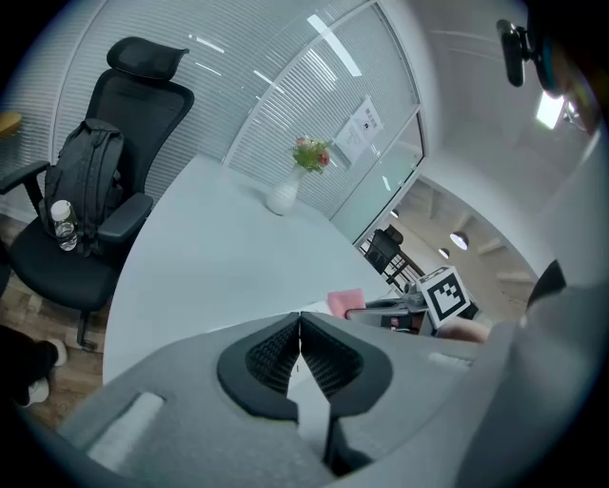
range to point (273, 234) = 0.42 metres.
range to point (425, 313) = 0.15 metres.
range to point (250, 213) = 0.44 metres.
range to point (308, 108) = 0.72 metres.
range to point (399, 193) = 2.03 metres.
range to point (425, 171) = 1.82 metres.
